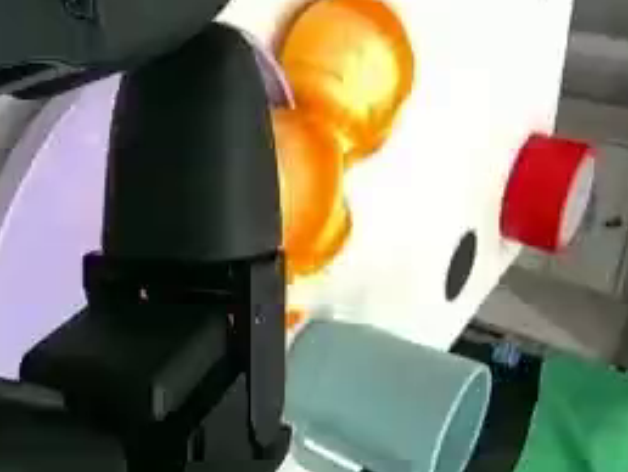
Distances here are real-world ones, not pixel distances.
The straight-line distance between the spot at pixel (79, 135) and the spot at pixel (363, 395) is 10 inches.
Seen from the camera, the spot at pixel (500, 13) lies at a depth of 27 inches.
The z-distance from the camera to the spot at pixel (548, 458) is 47 inches.
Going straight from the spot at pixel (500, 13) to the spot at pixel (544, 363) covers 28 inches.
